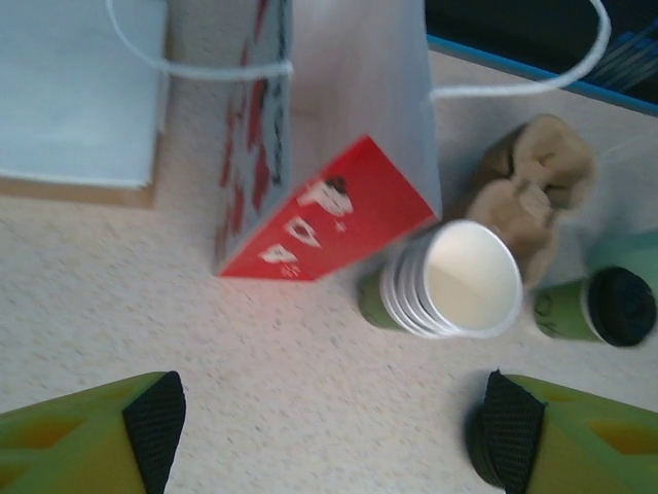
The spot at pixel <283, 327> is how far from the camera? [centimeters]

42.4 cm.

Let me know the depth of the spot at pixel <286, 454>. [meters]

The spot at pixel <286, 454> sits about 0.395 m away.

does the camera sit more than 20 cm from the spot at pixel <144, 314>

yes

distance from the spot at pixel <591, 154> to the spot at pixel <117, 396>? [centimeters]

About 53.6 cm, straight-line.

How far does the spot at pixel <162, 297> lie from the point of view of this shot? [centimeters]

The depth is 39.4 cm.

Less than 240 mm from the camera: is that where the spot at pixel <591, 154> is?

no

